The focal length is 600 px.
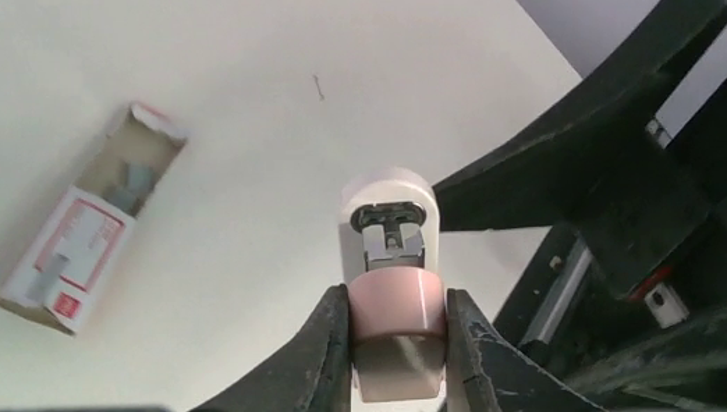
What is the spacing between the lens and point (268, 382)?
0.289 feet

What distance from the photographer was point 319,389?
8.5 cm

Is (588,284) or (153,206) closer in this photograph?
(153,206)

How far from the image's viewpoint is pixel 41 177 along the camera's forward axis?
332mm

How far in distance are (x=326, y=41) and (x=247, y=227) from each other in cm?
17.9

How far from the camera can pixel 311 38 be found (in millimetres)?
472

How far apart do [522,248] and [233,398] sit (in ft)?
1.455

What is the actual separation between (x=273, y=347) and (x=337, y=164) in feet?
0.465

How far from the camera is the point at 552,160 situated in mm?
201

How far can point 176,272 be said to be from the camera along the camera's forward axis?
34.6 cm

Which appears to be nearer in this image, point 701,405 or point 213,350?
point 701,405

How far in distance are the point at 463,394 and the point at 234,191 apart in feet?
1.001

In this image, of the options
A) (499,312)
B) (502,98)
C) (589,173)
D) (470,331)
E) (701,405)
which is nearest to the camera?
(470,331)

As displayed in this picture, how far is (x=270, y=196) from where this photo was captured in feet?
1.299

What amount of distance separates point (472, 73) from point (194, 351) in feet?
1.179

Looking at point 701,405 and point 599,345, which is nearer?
point 701,405

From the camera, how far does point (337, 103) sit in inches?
18.04

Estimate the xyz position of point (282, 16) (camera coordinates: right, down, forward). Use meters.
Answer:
(-0.061, -0.143, 0.465)

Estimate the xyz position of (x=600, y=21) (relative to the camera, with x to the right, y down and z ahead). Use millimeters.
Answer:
(268, -208, 666)

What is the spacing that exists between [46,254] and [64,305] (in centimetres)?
2.7

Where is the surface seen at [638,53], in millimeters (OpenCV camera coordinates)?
(89, -49, 189)

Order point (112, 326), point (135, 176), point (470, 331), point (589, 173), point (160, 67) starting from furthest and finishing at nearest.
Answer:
point (160, 67) → point (135, 176) → point (112, 326) → point (589, 173) → point (470, 331)

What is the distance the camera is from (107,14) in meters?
0.393
